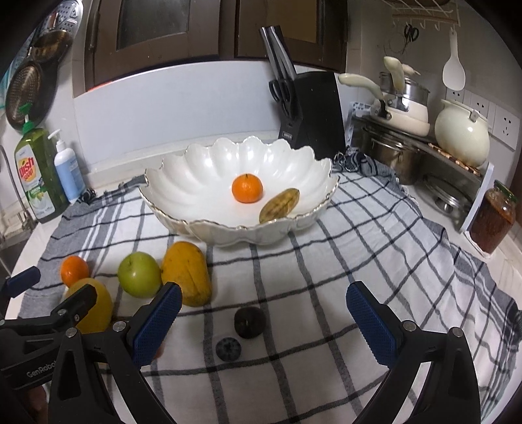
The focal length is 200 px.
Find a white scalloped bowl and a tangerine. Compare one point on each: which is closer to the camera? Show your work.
White scalloped bowl: pixel (189, 193), depth ≈ 32.3 cm
Tangerine: pixel (247, 187), depth ≈ 29.1 cm
Comparison: 29.1 < 32.3
Answer: tangerine
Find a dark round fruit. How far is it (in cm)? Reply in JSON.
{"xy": [249, 320], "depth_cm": 15.2}
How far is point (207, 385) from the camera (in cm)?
12.0
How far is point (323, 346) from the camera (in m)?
0.15
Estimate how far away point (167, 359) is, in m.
0.13
